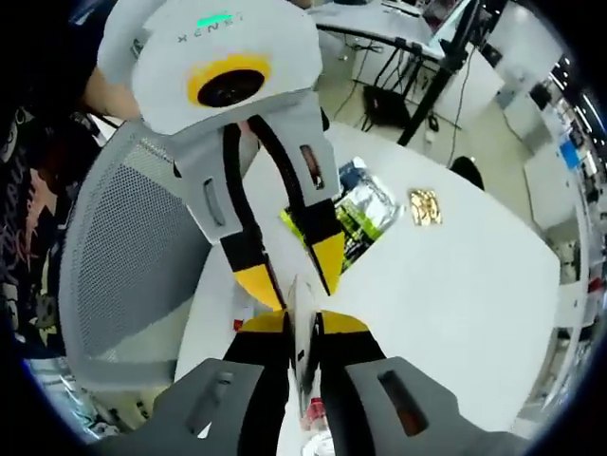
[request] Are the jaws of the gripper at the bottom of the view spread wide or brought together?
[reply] Brought together
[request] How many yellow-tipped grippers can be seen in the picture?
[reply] There are two yellow-tipped grippers.
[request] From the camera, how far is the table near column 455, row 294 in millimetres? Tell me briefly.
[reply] It's 251 mm away.
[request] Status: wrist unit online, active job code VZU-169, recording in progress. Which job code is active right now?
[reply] The active job code is VZU-169.
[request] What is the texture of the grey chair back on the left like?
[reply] A fine mesh
